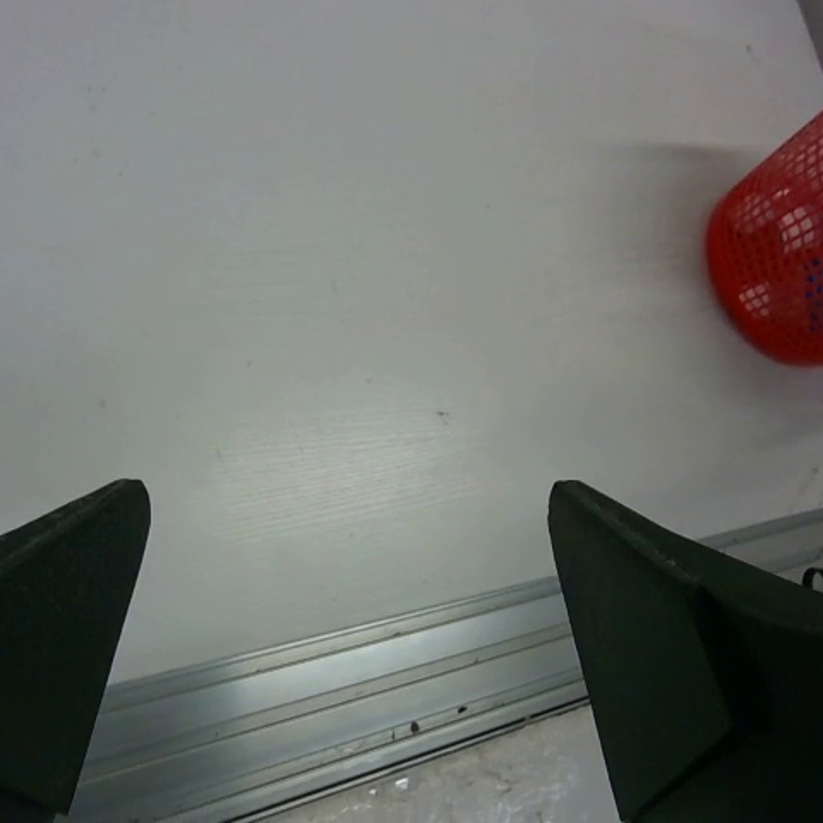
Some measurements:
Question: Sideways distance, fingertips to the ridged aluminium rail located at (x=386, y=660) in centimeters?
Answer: right by 1.4 cm

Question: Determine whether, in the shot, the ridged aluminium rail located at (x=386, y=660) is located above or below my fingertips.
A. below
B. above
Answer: A.

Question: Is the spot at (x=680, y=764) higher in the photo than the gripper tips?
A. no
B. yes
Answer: A.

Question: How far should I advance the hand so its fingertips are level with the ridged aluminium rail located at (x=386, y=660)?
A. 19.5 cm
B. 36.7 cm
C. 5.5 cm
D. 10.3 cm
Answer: C.

